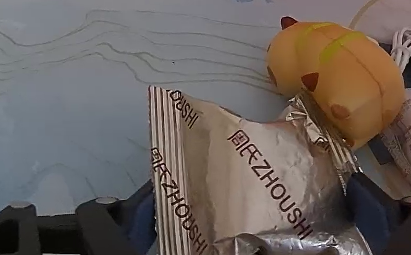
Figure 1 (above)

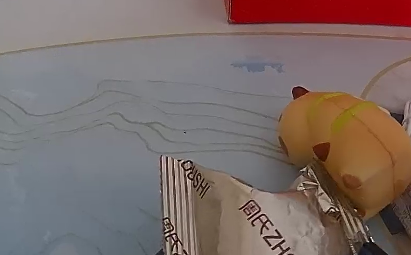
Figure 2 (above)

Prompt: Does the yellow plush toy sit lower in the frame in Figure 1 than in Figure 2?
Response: no

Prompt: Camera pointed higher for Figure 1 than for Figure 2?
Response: no

